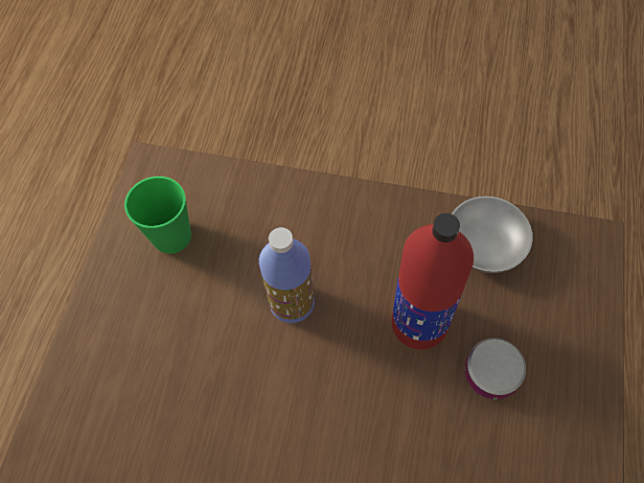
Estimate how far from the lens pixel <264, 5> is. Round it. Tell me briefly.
It's 221 centimeters away.
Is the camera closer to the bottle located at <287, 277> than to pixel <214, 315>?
Yes
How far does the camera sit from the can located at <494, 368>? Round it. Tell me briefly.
Roughly 97 centimeters from the viewpoint.
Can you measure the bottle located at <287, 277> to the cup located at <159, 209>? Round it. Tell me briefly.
About 30 centimeters.
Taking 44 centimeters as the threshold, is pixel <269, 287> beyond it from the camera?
Yes
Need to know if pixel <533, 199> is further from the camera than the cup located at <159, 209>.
Yes
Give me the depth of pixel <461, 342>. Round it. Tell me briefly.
Depth: 103 centimeters.
